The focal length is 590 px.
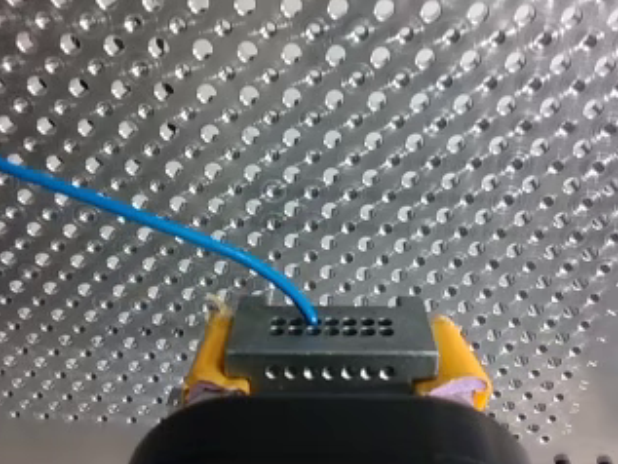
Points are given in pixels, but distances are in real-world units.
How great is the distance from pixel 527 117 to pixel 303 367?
20.9 cm

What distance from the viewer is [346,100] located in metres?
0.277

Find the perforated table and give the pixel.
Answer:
(494,145)

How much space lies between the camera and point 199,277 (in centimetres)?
33.6

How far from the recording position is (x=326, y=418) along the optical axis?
0.082 metres

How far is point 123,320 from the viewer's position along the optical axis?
14.08 inches

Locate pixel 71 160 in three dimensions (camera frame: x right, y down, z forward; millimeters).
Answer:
(-120, -36, 302)

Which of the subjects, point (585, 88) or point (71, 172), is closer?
point (585, 88)

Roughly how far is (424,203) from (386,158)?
32 mm

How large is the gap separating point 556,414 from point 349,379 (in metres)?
0.317

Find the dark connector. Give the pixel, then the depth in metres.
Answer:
(332, 336), 0.115 metres

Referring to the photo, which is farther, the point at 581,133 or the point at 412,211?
the point at 412,211

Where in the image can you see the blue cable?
[104, 205]

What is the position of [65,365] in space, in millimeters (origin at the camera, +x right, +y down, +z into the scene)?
(-155, 85, 378)

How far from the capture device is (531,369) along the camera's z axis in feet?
1.173

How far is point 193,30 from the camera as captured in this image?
0.265 meters

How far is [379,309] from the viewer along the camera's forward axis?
4.84 inches

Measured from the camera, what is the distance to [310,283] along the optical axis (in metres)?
0.337

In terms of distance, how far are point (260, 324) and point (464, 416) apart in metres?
0.049
